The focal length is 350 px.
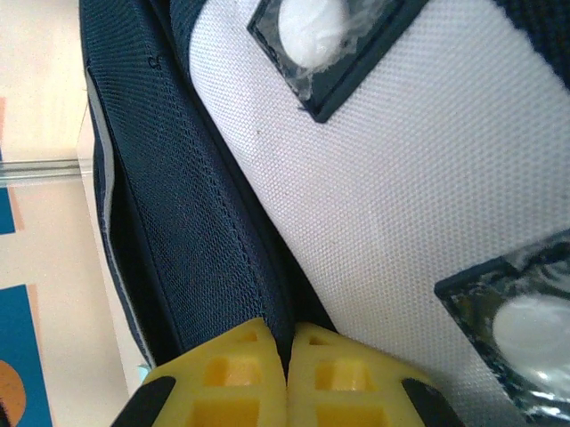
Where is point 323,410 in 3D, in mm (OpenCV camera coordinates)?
(7, 32, 56)

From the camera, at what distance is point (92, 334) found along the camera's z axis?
735 millimetres

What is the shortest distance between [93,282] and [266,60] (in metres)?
0.822

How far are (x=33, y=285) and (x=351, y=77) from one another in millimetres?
839

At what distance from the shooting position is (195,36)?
0.288 feet

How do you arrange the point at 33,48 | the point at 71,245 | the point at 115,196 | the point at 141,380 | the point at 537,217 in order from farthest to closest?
the point at 71,245 → the point at 141,380 → the point at 33,48 → the point at 115,196 → the point at 537,217

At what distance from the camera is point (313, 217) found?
0.077 metres

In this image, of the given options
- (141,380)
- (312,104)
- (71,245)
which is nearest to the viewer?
(312,104)

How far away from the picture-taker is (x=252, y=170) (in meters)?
0.086

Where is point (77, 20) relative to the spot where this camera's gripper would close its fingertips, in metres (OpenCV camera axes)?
(-0.252, -0.269, 0.328)

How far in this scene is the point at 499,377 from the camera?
0.055 metres

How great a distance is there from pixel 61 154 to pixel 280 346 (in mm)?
840

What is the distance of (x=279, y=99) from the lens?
7.4 centimetres

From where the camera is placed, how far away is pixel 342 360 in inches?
2.78

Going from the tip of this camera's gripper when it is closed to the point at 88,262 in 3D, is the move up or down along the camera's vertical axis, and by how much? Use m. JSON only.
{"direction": "down", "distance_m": 0.078}

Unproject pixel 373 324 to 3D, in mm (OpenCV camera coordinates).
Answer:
(19, 23, 72)

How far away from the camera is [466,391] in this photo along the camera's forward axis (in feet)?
0.200

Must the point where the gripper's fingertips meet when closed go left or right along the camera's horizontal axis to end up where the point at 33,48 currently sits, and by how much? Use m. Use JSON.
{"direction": "left", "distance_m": 0.323}

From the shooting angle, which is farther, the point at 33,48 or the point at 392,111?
the point at 33,48

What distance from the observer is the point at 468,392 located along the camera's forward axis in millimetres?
61

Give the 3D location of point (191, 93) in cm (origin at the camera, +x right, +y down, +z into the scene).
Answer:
(-2.8, -3.7, 10.8)

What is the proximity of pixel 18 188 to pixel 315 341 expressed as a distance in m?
0.863

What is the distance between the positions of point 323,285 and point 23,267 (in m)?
0.821

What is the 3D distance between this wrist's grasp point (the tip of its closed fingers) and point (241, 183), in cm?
4.4

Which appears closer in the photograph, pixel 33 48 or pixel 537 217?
pixel 537 217

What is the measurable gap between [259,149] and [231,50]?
0.078 feet

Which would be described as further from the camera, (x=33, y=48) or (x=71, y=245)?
(x=71, y=245)
